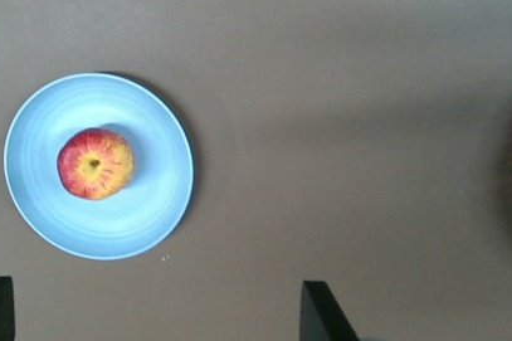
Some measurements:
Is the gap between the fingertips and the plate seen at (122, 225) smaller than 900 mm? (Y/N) Y
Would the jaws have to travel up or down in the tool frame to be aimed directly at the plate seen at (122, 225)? Down
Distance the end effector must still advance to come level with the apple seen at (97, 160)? Approx. 305 mm
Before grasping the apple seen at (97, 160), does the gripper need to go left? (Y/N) Y
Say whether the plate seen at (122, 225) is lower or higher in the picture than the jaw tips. Higher
